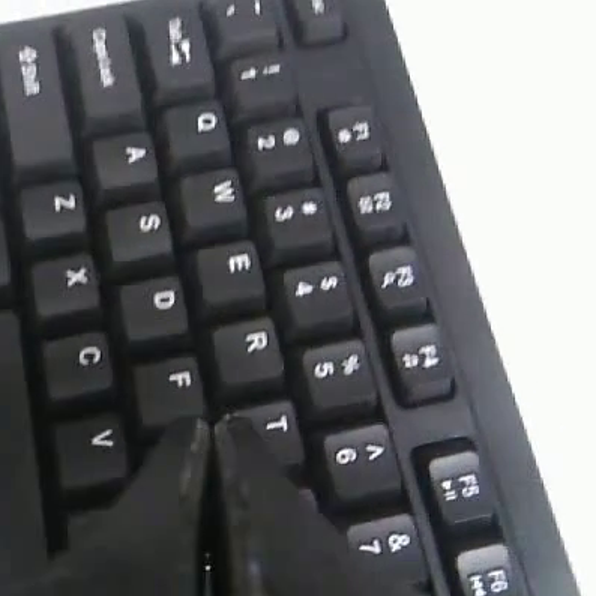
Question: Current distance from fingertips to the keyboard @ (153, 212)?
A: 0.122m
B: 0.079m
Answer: B

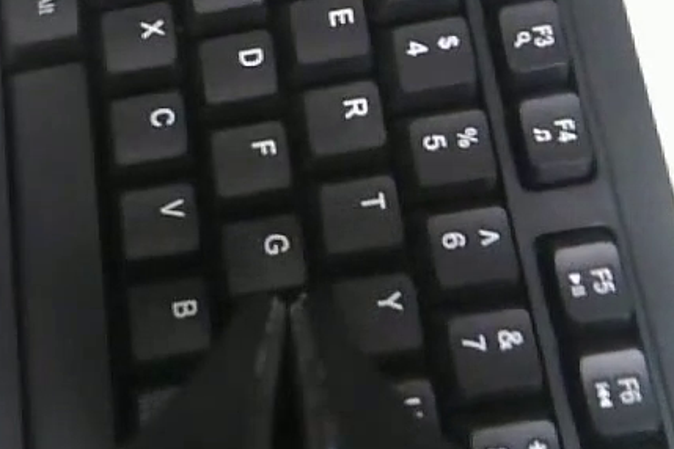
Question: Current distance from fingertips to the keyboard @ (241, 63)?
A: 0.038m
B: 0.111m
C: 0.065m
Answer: C

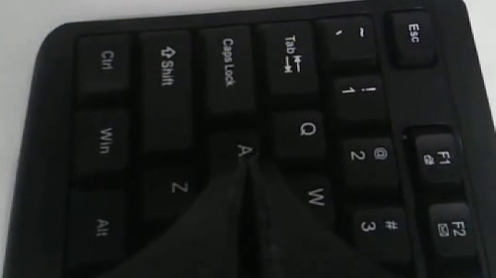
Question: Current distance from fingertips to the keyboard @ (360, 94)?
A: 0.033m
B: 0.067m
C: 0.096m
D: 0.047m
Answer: D

